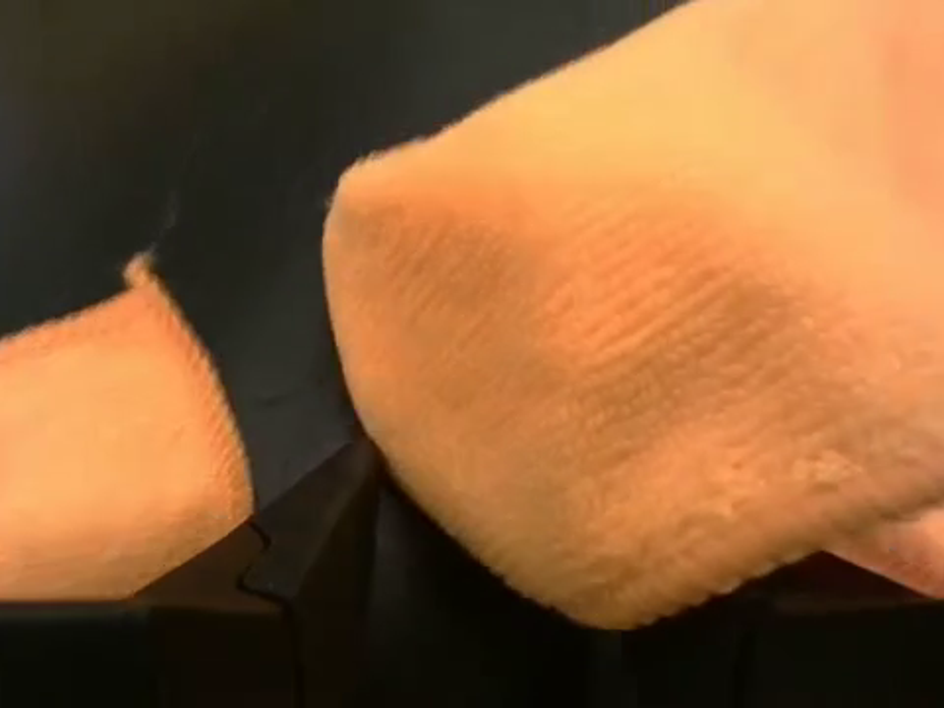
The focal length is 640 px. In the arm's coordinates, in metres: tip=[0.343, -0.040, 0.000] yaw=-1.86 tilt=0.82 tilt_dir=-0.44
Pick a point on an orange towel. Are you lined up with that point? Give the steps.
Orange towel: pixel (742, 303)
Spot straight below the gripper: (480, 471)
Gap right in the image ≈ 0.016 m
Gap up in the image ≈ 0.005 m
Image right, in the arm's axes = (cos(yaw), sin(yaw)) = (cos(-1.86), sin(-1.86)) = (-0.285, -0.958)
Image up, in the arm's axes = (-sin(yaw), cos(yaw)) = (0.958, -0.285)
Move = gap right × image right + gap up × image up = 0.016 × (-0.285, -0.958) + 0.005 × (0.958, -0.285) = (0.000, -0.017) m
New position = tip + move = (0.343, -0.040) + (0.000, -0.017) = (0.343, -0.057) m
Distance to move = √(0.000² + (-0.017)²) = 0.017 m
Lined up (within 0.02 m)? 0.017 < 0.02, so yes
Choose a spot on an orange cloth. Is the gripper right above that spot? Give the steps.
Orange cloth: pixel (26, 478)
Spot straight below the gripper: (480, 471)
Gap right in the image ≈ -0.075 m
Gap up in the image ≈ -0.003 m
Image right, in the arm's axes = (cos(yaw), sin(yaw)) = (cos(-1.86), sin(-1.86)) = (-0.285, -0.958)
Image up, in the arm's axes = (-sin(yaw), cos(yaw)) = (0.958, -0.285)
Move = gap right × image right + gap up × image up = -0.075 × (-0.285, -0.958) + (-0.003) × (0.958, -0.285) = (0.019, 0.073) m
New position = tip + move = (0.343, -0.040) + (0.019, 0.073) = (0.362, 0.033) m
Distance to move = √(0.019² + 0.073²) = 0.075 m
Lined up (within 0.02 m)? 0.075 ≥ 0.02, so no
